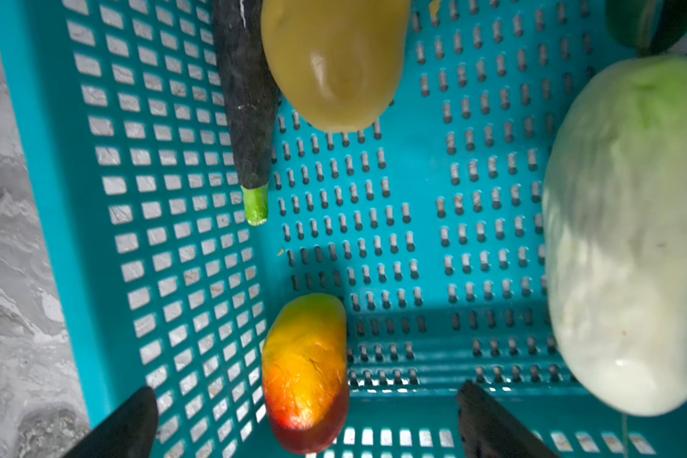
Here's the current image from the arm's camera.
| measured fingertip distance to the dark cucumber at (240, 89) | 140 mm |
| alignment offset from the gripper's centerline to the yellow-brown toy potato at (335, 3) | right 12 mm, up 106 mm |
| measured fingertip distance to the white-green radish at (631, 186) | 132 mm |
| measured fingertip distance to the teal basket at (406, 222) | 112 mm |
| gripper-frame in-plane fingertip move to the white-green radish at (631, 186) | right 115 mm, up 51 mm |
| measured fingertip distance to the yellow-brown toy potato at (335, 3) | 135 mm |
